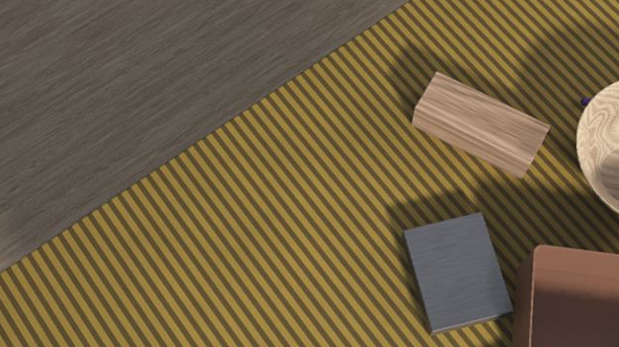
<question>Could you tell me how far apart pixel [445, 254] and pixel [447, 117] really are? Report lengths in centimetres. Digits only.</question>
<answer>13.9</answer>
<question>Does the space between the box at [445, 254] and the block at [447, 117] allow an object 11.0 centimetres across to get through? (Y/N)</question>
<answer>N</answer>
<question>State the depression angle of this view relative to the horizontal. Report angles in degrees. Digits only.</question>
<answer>68</answer>
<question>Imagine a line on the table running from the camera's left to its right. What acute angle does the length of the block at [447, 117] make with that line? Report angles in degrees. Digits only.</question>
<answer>30</answer>
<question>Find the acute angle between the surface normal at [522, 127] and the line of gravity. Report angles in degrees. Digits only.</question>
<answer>0</answer>
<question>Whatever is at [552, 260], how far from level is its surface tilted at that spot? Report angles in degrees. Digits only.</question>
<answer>90</answer>
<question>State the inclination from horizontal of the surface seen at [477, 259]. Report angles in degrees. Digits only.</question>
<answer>0</answer>
